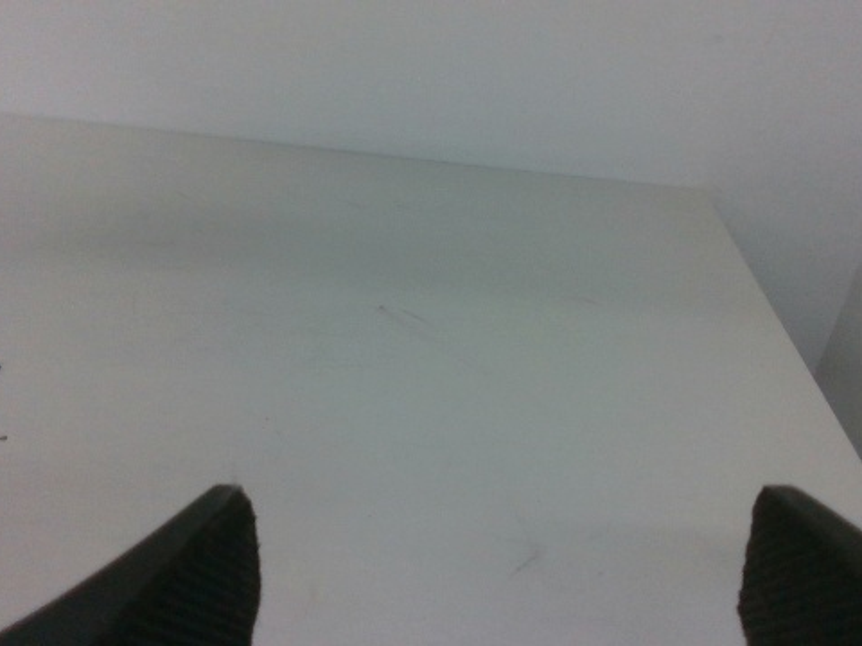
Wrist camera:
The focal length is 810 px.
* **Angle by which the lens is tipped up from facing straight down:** 59°
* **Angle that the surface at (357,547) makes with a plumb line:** 90°
